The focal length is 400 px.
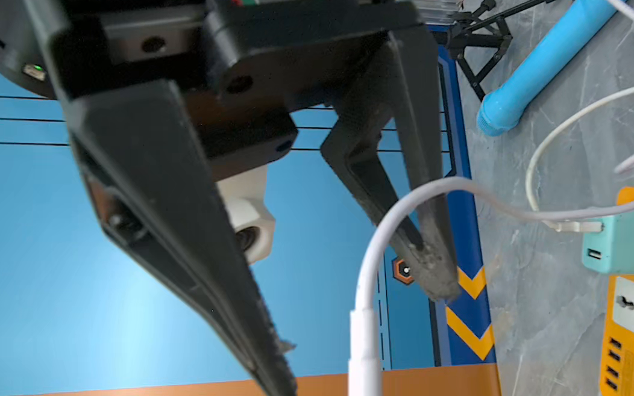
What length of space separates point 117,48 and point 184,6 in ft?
0.060

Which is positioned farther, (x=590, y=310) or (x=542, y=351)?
(x=542, y=351)

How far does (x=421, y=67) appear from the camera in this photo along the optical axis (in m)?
0.124

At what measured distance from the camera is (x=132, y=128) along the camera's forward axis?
3.42 inches

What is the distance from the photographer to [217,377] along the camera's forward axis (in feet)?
1.804

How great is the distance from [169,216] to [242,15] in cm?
5.0

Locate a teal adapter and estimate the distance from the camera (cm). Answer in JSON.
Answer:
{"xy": [627, 242], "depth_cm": 23.3}

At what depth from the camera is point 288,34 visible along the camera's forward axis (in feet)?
0.350

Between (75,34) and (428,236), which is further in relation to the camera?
(428,236)

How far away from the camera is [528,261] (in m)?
0.450

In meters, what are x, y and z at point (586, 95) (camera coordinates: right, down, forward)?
(0.257, -0.092, 0.357)

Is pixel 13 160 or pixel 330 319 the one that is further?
pixel 13 160

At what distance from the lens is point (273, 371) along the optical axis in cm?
9.7

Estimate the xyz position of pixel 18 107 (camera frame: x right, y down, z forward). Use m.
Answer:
(-0.439, -0.126, 0.676)

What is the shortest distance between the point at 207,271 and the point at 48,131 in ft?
2.263

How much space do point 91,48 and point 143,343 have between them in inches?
21.24

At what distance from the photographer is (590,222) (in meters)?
0.239

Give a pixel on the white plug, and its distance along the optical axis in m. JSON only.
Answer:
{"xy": [363, 388], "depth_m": 0.082}

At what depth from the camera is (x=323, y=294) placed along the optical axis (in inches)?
23.35
